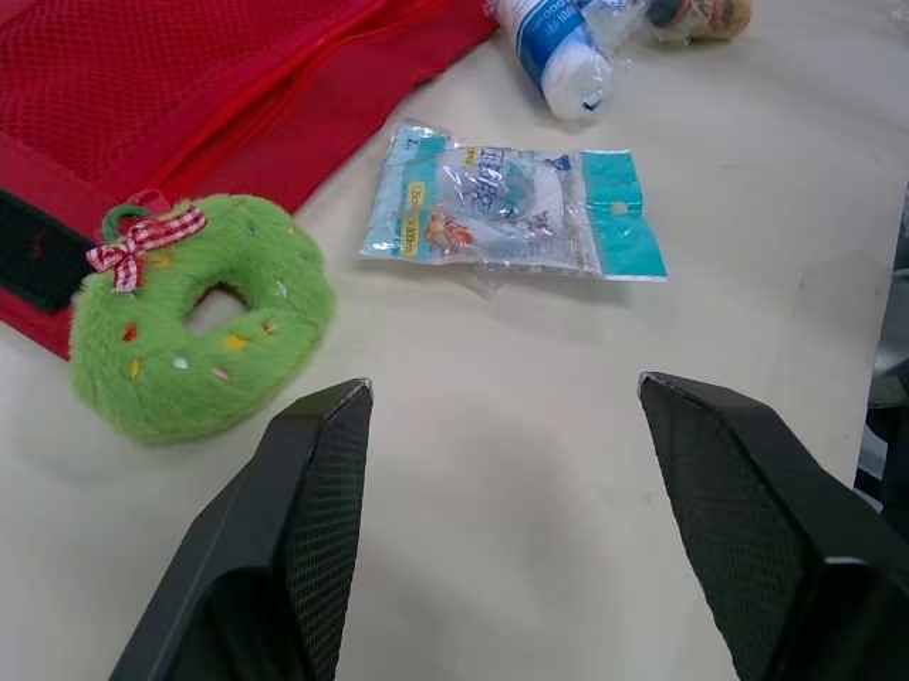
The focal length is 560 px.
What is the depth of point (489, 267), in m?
0.179
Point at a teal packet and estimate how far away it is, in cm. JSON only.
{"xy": [490, 206], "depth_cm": 19.0}
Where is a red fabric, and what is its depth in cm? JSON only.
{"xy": [196, 98], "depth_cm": 19.4}
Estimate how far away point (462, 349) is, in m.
0.159
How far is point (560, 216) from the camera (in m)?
0.194
